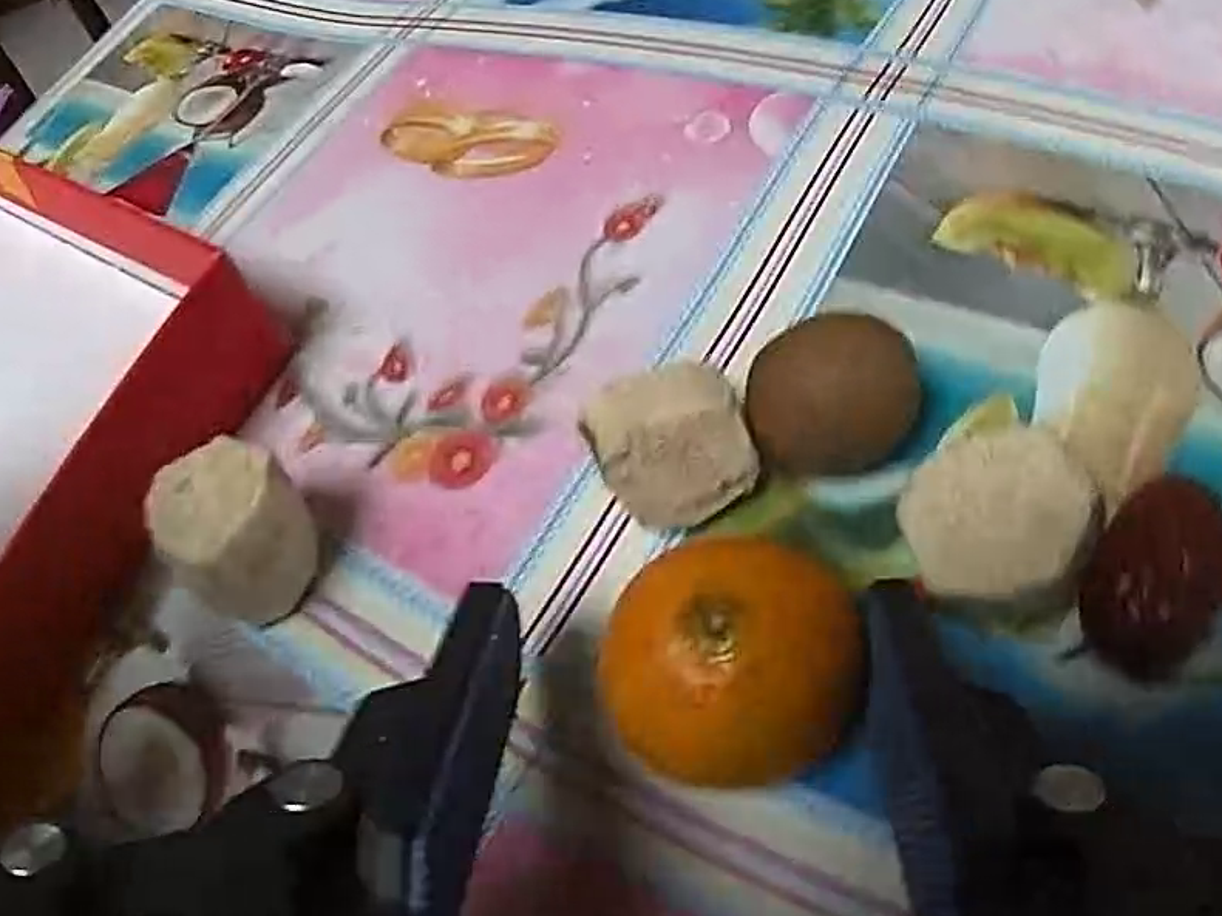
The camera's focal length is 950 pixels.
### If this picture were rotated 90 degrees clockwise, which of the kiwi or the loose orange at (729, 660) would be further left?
the loose orange

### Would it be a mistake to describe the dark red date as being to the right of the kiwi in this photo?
no

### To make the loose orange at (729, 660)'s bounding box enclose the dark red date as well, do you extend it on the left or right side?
right

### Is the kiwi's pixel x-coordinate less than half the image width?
no

